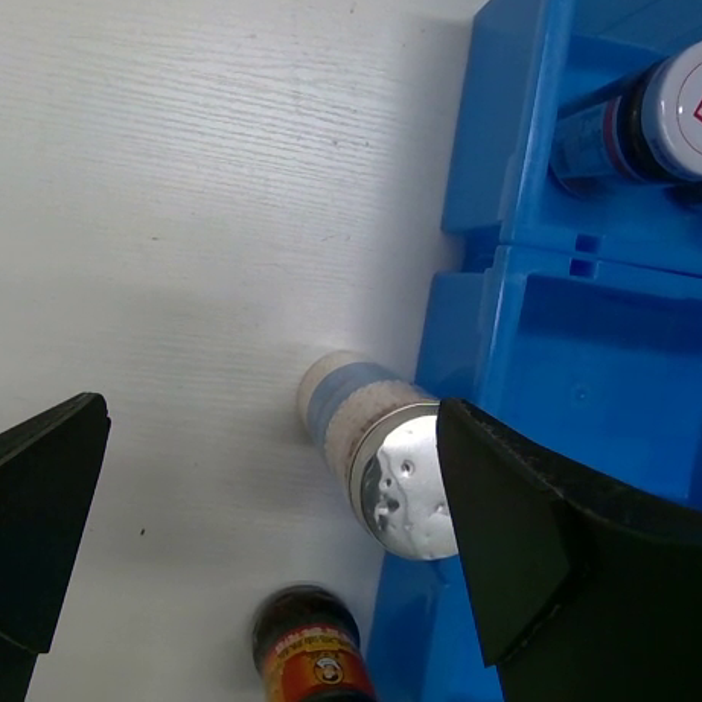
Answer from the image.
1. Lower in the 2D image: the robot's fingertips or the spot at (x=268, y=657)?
the spot at (x=268, y=657)
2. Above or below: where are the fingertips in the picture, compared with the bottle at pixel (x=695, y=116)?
below
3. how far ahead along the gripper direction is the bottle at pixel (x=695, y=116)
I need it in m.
0.167 m
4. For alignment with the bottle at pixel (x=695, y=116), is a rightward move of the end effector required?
yes
